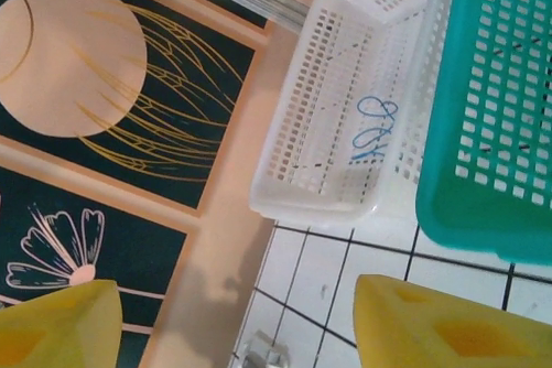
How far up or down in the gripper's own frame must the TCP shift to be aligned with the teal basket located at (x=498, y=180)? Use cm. Down by 7.5 cm
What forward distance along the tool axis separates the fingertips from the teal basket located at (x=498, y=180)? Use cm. Around 17.0 cm
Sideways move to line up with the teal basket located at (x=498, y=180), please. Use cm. Right by 17.3 cm
